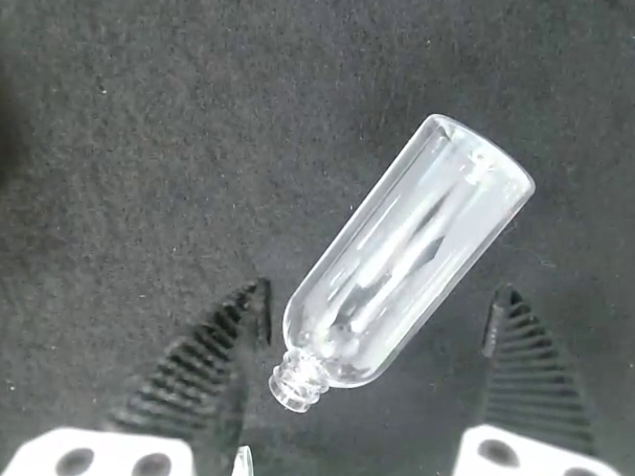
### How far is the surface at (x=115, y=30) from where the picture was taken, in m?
0.164 m.

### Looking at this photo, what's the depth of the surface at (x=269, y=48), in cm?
16.5 cm.

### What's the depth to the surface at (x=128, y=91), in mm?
168 mm.

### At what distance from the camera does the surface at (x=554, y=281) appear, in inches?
7.3 in.

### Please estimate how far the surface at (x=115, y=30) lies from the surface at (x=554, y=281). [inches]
7.3 in.

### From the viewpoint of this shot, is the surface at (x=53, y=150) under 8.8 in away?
Yes.

